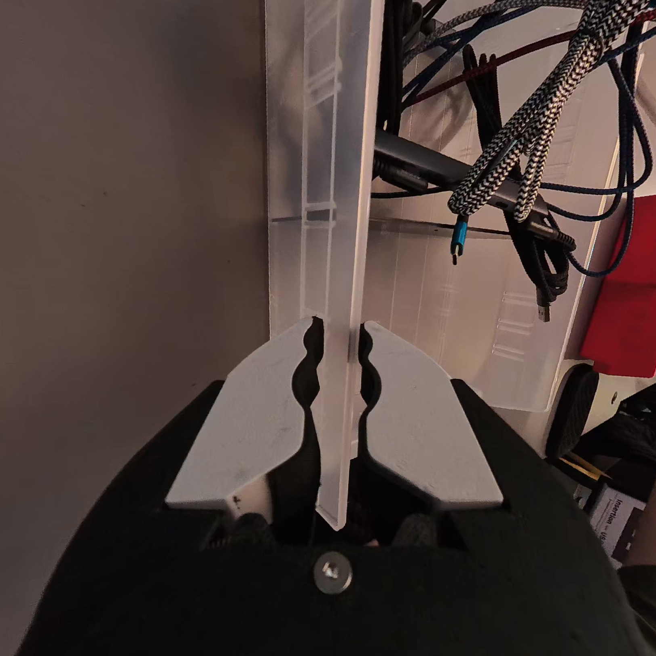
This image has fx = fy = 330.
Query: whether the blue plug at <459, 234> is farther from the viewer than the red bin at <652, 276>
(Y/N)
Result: N
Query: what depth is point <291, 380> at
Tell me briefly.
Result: About 9.4 cm from the camera.
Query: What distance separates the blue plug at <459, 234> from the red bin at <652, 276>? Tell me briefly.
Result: ~55.4 cm
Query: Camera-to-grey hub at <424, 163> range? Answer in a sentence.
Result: The depth is 16.4 cm.
